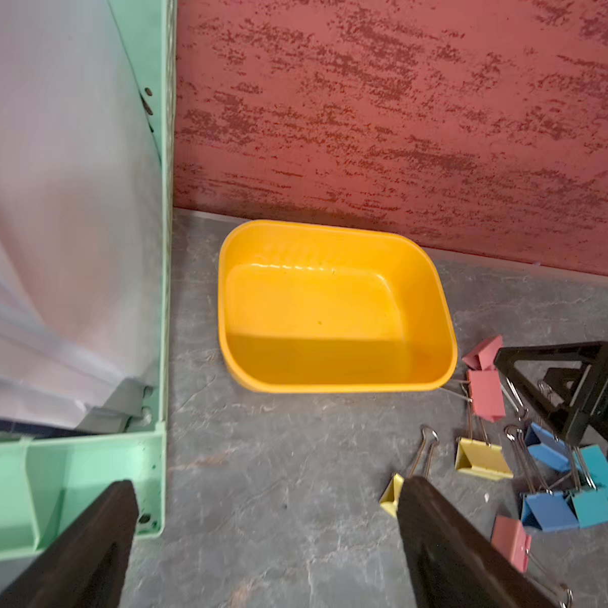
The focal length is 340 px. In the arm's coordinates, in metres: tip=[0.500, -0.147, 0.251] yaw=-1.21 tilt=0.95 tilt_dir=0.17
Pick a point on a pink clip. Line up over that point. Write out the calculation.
Pink clip: pixel (479, 359)
Where the gripper would land: (201, 483)
Gap right in the picture ≈ 0.324 m
Gap up in the picture ≈ 0.124 m
Picture right, in the arm's axes = (cos(yaw), sin(yaw)) = (cos(-1.21), sin(-1.21)) = (0.353, -0.936)
Picture up, in the arm's axes = (-sin(yaw), cos(yaw)) = (0.936, 0.353)
Move = gap right × picture right + gap up × picture up = 0.324 × (0.353, -0.936) + 0.124 × (0.936, 0.353) = (0.230, -0.259) m
Goal = tip + move = (0.500, -0.147) + (0.230, -0.259) = (0.730, -0.406) m
Length of the move = √(0.230² + (-0.259)²) = 0.346 m
Lined up before the move (within 0.02 m)? 0.346 ≥ 0.02, so no
